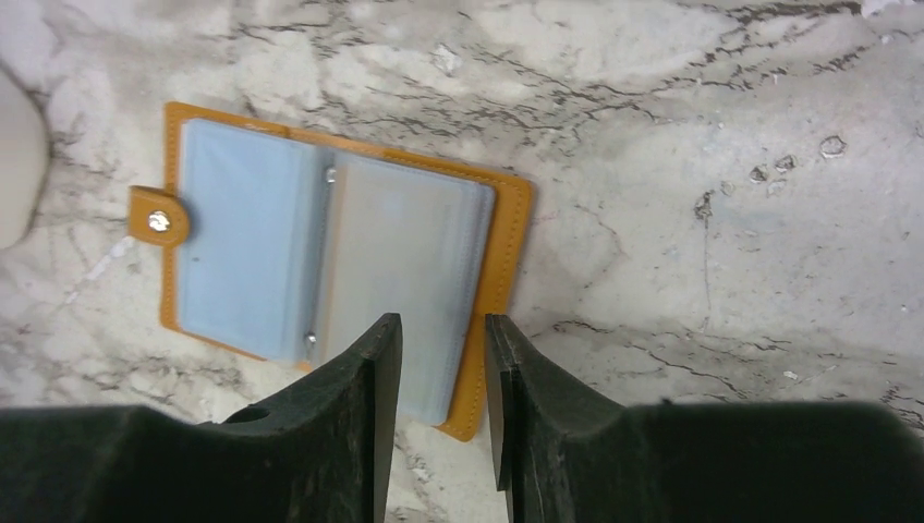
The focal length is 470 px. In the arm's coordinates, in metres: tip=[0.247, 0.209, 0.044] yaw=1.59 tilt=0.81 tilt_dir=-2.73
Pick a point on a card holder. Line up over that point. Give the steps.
Card holder: pixel (264, 256)
Going straight down, the gripper lands at: (470, 306)
Error right in the image ≈ -0.086 m
Error up in the image ≈ 0.016 m
Image right, in the arm's axes = (cos(yaw), sin(yaw)) = (cos(1.59), sin(1.59)) = (-0.019, 1.000)
Image up, in the arm's axes = (-sin(yaw), cos(yaw)) = (-1.000, -0.019)
Move = error right × image right + error up × image up = -0.086 × (-0.019, 1.000) + 0.016 × (-1.000, -0.019) = (-0.014, -0.086) m
New position = tip + move = (0.247, 0.209) + (-0.014, -0.086) = (0.233, 0.123) m
Length of the move = √((-0.014)² + (-0.086)²) = 0.087 m
Lined up to begin with (within 0.02 m)? 0.087 ≥ 0.02, so no
